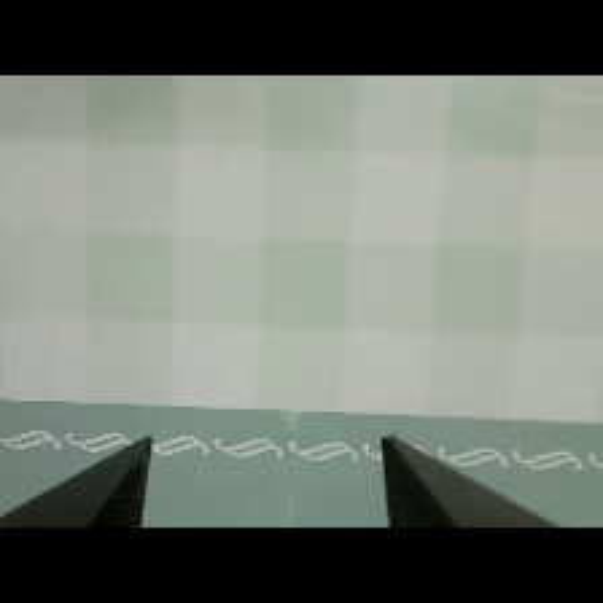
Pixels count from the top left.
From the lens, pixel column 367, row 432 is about 295 mm away.
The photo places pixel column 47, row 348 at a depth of 290 mm.
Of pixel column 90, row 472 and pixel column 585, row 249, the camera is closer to pixel column 90, row 472.
